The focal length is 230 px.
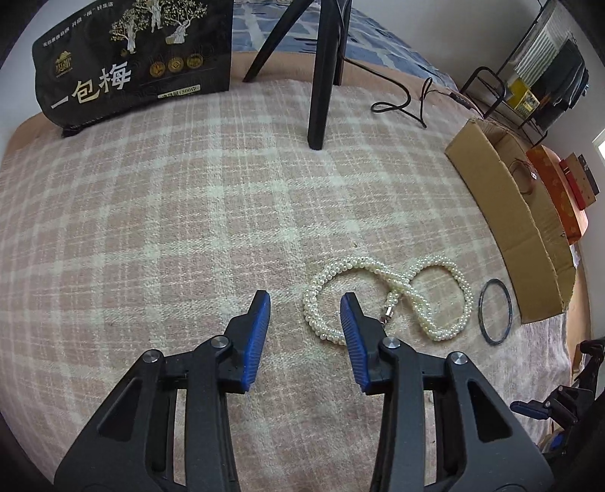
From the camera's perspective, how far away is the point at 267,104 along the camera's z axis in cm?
21.0

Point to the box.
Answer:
(507, 211)

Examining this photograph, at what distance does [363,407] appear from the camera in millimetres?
120

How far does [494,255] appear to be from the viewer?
0.651ft

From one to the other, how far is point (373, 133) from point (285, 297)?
0.626ft

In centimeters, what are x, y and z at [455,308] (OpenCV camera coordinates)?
(13.1, 6.0, 16.3)

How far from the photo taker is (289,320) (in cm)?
13.6

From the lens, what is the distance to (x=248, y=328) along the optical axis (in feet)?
0.29

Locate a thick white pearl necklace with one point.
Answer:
(446, 265)

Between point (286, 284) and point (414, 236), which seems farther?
point (414, 236)

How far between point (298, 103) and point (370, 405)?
277 mm

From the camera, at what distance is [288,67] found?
24.9 centimetres

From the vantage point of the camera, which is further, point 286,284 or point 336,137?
point 336,137

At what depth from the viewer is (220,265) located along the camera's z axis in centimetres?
14.0

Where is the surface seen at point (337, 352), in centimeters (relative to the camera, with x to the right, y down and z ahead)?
(2.2, 7.1, 13.3)

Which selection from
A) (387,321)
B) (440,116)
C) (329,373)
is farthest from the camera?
(440,116)

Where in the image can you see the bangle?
[483, 313]

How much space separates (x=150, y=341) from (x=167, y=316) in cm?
2.1

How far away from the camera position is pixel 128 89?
0.15m

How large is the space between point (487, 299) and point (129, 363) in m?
0.30
